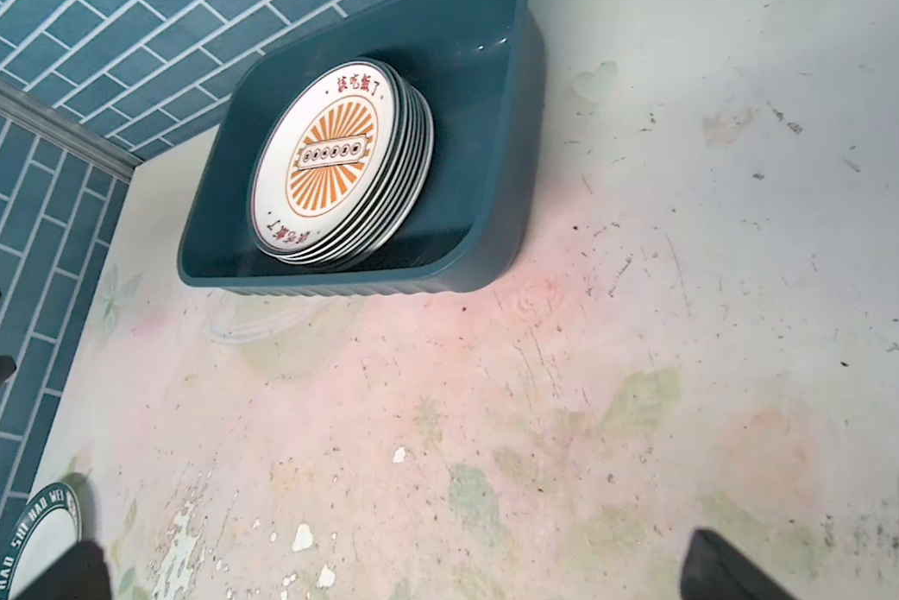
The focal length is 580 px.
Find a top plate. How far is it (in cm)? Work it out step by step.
Pixel: (322, 159)
Opposite edges: (263, 242), (384, 68)
Apparent span = sqrt((384 - 263)^2 + (242 - 68)^2) = 212 px
Actual span ≈ 17.6 cm
Distance from the camera = focal length * actual span / apparent span = 580 * 17.6 / 212 = 48.2 cm
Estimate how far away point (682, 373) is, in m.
0.320
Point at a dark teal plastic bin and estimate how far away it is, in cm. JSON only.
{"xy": [460, 37], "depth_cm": 51.2}
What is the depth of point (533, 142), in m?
0.427
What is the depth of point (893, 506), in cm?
24.9
